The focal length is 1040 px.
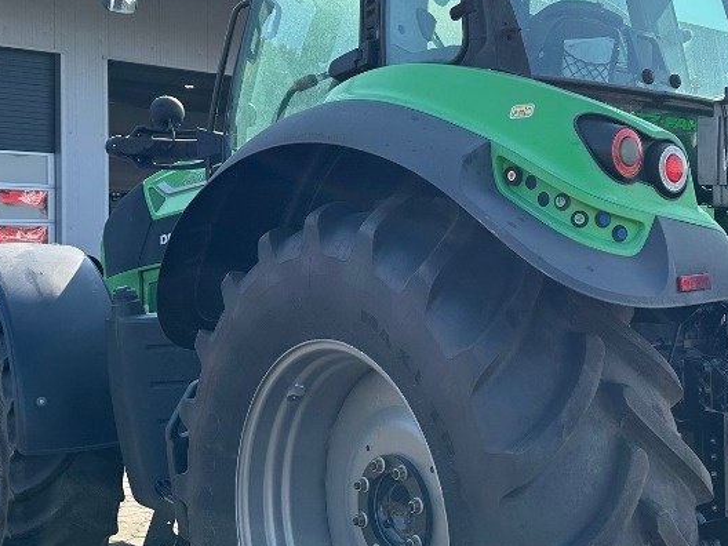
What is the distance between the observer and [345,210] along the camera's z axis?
2411 millimetres

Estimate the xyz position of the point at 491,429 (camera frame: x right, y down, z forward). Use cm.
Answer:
(23, 29, 189)

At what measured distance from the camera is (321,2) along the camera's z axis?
3.26 meters

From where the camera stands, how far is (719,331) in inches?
101

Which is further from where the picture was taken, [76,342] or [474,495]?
[76,342]

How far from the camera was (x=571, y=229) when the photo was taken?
193 centimetres

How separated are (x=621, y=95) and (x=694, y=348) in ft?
2.35

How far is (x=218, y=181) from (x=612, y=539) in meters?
1.47

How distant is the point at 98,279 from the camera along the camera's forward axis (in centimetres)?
410

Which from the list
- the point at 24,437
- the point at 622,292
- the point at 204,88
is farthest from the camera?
the point at 204,88

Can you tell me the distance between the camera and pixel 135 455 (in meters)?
3.55

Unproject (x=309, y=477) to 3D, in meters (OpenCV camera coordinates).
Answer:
(-0.14, 0.53, 2.74)

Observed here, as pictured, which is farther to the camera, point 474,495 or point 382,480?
point 382,480

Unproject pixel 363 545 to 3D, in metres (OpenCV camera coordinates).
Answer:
(0.00, 0.66, 2.53)

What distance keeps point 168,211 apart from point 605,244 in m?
2.63

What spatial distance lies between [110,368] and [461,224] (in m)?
1.90

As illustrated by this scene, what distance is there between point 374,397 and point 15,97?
526 inches

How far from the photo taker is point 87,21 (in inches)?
597

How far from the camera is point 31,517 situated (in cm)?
400

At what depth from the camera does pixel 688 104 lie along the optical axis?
2.95 meters

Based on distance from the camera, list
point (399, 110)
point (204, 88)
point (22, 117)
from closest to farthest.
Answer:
point (399, 110)
point (22, 117)
point (204, 88)

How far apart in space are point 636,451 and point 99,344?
8.22 feet

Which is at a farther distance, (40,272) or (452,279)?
(40,272)
